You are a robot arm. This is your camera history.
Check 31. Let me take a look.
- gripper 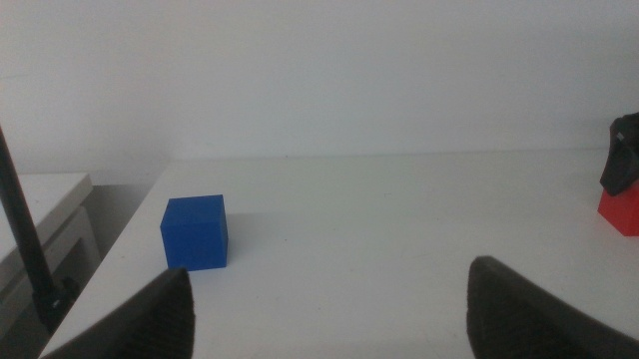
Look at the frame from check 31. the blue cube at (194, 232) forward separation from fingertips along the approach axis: 26 cm.
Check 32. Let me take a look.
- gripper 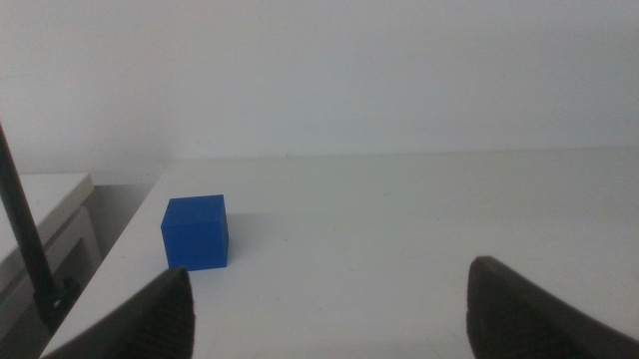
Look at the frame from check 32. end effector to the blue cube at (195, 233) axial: 26 cm.
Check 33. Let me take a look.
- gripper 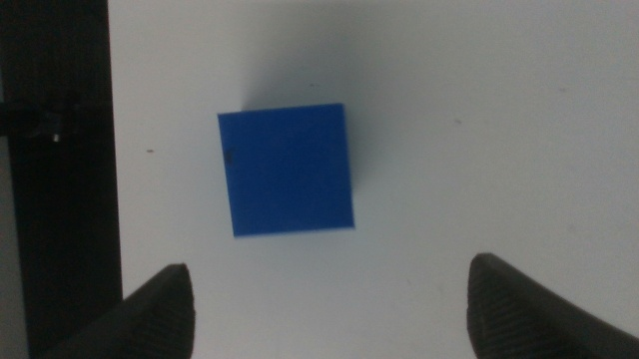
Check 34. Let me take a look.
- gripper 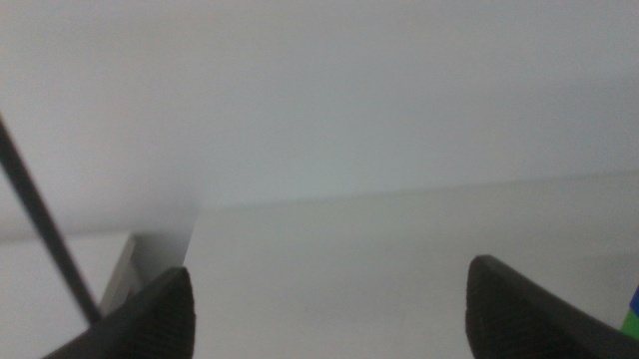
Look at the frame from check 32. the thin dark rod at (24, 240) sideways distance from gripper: Left by 28 cm.
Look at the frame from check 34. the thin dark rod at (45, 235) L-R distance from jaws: Left by 24 cm.
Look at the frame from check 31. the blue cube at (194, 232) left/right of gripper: Left.
